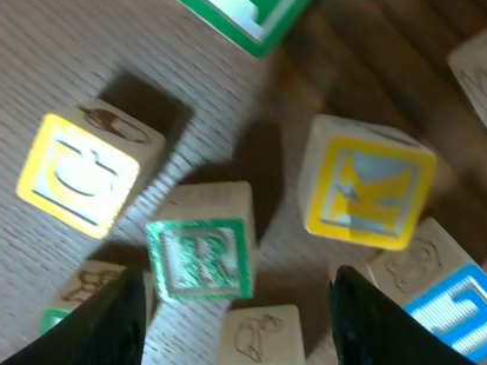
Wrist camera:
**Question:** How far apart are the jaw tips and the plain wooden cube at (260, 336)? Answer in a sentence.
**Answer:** The plain wooden cube at (260, 336) is located 0.055 m from the end effector's fingertips.

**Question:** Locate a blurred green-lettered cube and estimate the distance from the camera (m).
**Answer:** (200, 258), 0.116 m

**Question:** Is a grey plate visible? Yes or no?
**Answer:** No.

